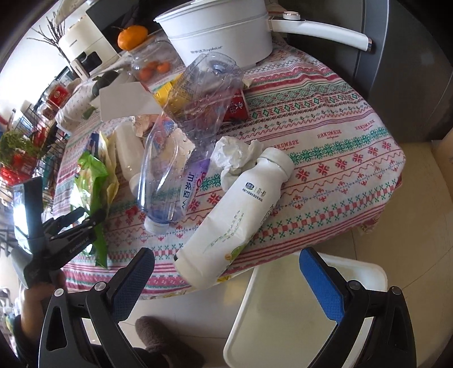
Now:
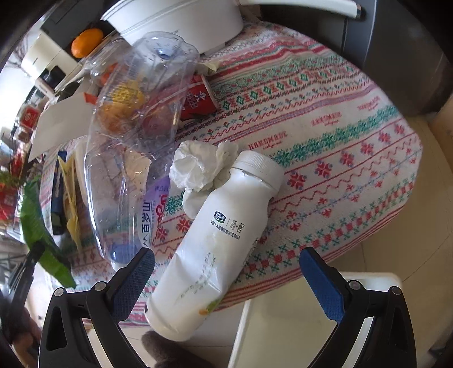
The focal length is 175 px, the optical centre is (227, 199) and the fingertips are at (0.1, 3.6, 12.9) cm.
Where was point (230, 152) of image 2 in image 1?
[257, 148]
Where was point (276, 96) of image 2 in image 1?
[293, 113]
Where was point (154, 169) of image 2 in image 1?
[199, 152]
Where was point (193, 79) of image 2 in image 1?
[235, 92]
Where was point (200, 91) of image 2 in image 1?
[239, 101]
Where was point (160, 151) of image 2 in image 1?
[205, 140]
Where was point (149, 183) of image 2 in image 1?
[193, 162]
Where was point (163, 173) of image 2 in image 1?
[205, 156]
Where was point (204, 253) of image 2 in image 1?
[234, 212]
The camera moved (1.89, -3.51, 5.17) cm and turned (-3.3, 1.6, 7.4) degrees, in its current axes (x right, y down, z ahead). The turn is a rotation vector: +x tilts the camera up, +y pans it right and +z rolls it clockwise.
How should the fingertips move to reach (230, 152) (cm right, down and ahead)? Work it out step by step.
Match in image 1: (257, 148)
Lens distortion: too large to triangulate
Depth ≈ 14.0 cm
Right of the camera = (x - centre x) · depth / focal length = (230 - 227) · 14.0 / 175 = 0.2 cm
Down from the camera = (y - centre y) · depth / focal length = (152 - 199) · 14.0 / 175 = -3.8 cm
From the fingertips = (right, down, depth) - fingertips = (0.2, -3.8, 14.0) - (0.1, 3.6, 12.9) = (0.1, -7.4, 1.1) cm
Would closing now pinch that exact spot? no
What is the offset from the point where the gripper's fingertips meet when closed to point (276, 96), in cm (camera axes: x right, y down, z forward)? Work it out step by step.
Match in image 1: (293, 113)
Lens distortion: too large to triangulate
Depth ≈ 16.8 cm
Right of the camera ≈ 5.6 cm
Down from the camera ≈ -11.7 cm
From the fingertips = (right, down, depth) - fingertips = (5.6, -11.7, 16.8) - (0.1, 3.6, 12.9) = (5.5, -15.3, 3.9) cm
Would closing now pinch that exact spot? no
